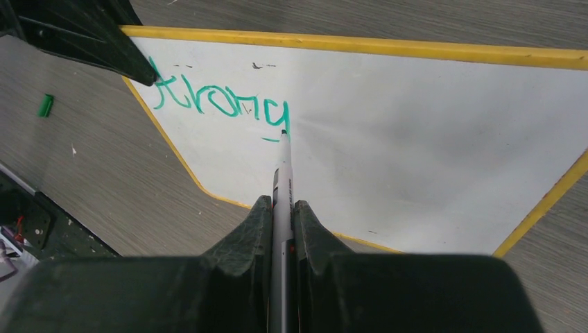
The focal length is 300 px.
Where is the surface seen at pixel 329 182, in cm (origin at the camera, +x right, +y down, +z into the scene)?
(3.1, 1.0, 24.0)

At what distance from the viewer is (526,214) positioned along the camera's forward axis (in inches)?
7.18

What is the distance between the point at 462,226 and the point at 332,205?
3.94 inches

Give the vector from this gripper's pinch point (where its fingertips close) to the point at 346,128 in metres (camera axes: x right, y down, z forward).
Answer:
(0.038, -0.044, 0.039)

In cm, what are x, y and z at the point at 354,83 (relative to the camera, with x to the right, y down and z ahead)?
(3.4, -4.6, 16.0)

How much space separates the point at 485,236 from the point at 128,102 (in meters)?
0.468

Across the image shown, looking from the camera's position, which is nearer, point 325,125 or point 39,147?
point 325,125

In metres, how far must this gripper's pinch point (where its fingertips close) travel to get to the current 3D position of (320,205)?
0.126

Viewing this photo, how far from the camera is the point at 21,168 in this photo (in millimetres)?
541

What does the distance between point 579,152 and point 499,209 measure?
0.061m

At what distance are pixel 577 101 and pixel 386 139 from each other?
8.5 centimetres

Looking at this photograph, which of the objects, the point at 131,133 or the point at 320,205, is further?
the point at 131,133

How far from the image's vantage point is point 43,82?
1.696 feet

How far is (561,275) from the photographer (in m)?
0.256

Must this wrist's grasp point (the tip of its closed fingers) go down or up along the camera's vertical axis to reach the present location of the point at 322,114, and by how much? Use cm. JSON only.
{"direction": "up", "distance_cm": 5.3}

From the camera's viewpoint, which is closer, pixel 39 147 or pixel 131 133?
pixel 131 133

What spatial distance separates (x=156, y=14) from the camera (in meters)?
0.421

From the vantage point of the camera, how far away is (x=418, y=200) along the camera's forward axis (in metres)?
0.217

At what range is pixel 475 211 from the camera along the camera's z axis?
0.200 meters

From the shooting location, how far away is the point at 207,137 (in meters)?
0.260

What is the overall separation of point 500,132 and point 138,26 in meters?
0.221

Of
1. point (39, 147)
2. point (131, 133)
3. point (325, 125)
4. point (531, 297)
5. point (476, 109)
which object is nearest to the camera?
point (476, 109)

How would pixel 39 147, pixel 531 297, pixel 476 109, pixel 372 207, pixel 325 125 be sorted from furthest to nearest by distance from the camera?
pixel 39 147 → pixel 531 297 → pixel 372 207 → pixel 325 125 → pixel 476 109

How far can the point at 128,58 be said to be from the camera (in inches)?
7.94

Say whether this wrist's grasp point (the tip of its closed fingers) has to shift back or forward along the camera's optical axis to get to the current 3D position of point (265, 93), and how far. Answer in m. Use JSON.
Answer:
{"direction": "forward", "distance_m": 0.043}

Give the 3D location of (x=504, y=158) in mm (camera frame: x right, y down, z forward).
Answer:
(114, -6, 158)

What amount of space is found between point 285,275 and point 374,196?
0.508ft
